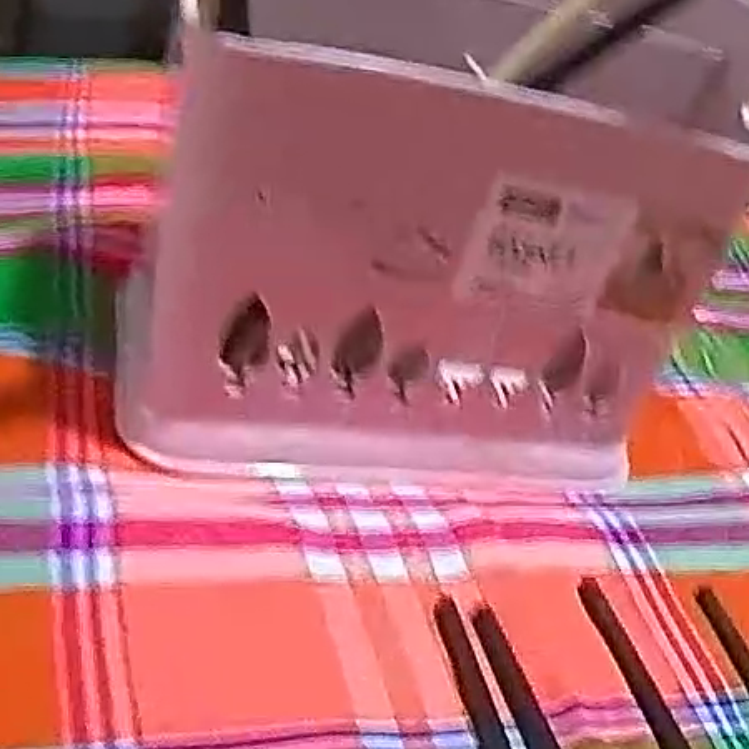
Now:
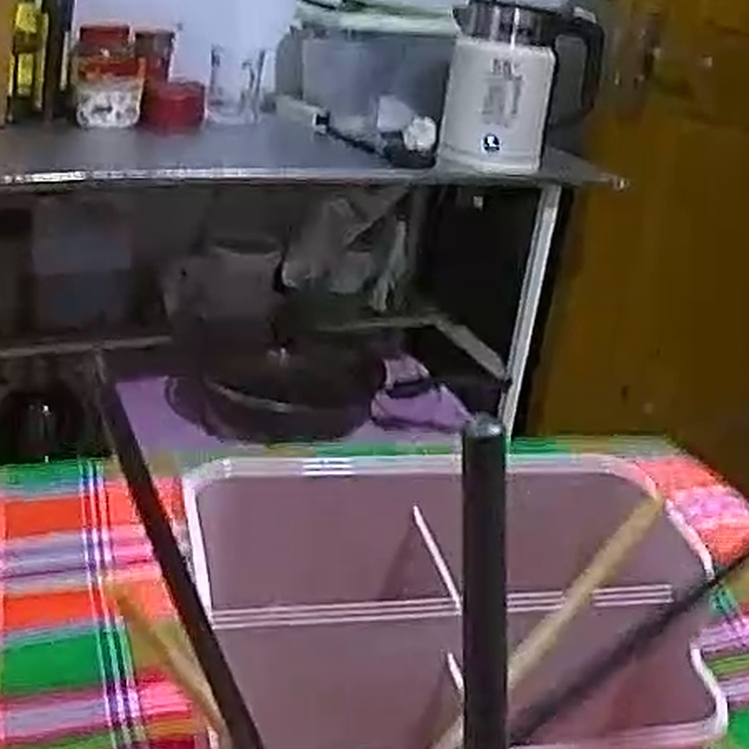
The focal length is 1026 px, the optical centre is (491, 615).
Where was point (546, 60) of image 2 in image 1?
out of view
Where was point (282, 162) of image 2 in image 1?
out of view
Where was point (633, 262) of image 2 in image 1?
hidden
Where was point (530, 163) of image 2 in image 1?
out of view
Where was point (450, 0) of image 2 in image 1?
out of view
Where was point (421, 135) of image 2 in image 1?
out of view
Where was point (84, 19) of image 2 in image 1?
out of view
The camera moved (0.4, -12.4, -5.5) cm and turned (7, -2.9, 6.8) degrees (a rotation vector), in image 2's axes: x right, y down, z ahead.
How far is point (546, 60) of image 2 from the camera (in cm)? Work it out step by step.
In image 1: out of view, so can't triangulate
Depth by eye ~ 122.8 cm
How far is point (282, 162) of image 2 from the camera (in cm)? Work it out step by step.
In image 1: out of view, so can't triangulate
Depth by eye ~ 119.4 cm
